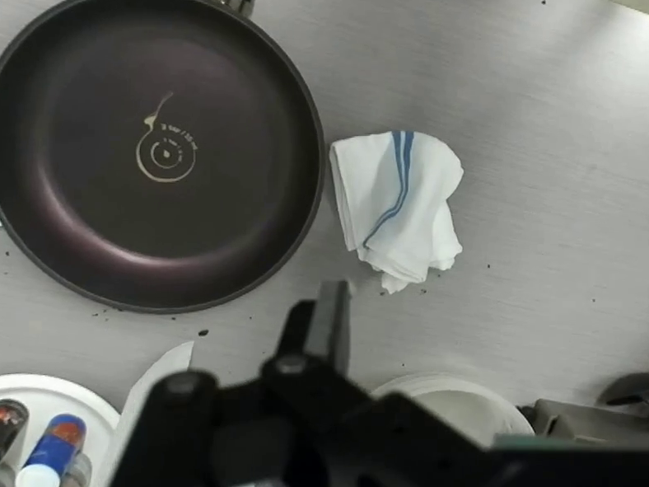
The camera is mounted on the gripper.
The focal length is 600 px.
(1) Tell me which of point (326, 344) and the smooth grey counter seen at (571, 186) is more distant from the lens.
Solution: The smooth grey counter seen at (571, 186)
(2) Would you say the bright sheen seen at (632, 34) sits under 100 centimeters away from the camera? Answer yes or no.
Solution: Yes
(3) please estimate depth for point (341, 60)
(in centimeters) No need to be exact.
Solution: About 62 centimeters
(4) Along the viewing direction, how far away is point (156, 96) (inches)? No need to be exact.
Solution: About 25 inches
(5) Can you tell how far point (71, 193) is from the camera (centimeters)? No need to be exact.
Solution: About 64 centimeters
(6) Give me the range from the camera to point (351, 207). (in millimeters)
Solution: About 637 millimeters
